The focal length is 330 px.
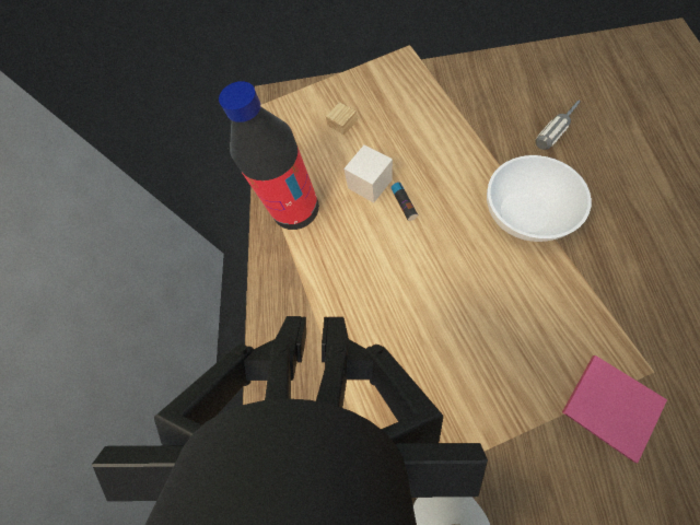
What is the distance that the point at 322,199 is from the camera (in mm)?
427

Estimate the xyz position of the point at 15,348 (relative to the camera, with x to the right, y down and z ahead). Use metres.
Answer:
(-0.461, 0.119, 0.453)

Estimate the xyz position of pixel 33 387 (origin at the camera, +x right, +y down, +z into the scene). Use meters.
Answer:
(-0.453, 0.179, 0.469)

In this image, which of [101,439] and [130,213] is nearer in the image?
[101,439]

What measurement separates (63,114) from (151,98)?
410mm

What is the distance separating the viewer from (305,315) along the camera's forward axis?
37.4 cm

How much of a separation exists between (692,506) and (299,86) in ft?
2.112

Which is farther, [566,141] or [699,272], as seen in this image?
[566,141]

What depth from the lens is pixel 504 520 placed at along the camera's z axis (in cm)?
28.8

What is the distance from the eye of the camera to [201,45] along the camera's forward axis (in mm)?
1522

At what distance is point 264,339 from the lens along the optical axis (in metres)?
0.369

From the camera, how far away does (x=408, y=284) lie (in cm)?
37.3

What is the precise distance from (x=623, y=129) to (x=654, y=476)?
386 millimetres

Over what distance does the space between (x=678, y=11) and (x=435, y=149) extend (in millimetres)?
1653

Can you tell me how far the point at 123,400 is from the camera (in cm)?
62.4

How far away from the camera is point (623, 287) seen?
34.6 centimetres

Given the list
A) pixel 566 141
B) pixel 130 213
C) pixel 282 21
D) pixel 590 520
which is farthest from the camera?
pixel 282 21

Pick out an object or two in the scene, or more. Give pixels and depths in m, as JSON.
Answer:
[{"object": "battery", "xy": [404, 201], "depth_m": 0.396}, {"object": "tile", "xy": [615, 408], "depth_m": 0.303}, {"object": "bottle", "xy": [448, 511], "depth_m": 0.208}, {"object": "block", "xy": [341, 118], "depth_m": 0.447}, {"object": "cube", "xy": [369, 173], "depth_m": 0.384}, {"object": "bowl", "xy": [537, 198], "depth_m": 0.389}]
